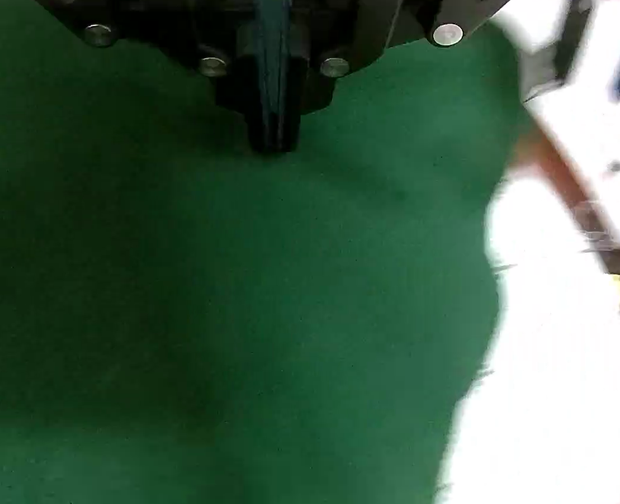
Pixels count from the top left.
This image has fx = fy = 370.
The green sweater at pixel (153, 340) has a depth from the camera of 87 mm.
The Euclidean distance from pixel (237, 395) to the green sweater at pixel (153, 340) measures 27 mm.
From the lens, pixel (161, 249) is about 93 mm away.
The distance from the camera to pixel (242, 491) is 84 mm.
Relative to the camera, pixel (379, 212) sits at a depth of 123 mm.
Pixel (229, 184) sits 106 mm from the camera.
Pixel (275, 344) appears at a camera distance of 100 mm.
